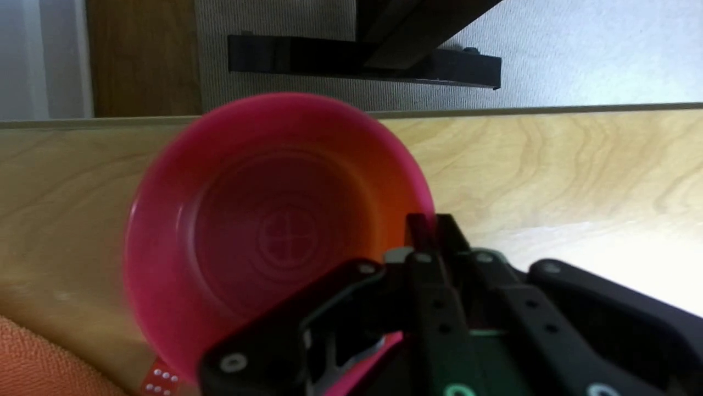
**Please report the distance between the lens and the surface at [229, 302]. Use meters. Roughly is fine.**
Approx. 0.18 m.

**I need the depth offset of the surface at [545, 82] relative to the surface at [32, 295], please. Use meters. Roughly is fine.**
Approx. 0.90 m.

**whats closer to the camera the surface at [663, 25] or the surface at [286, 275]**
The surface at [286, 275].

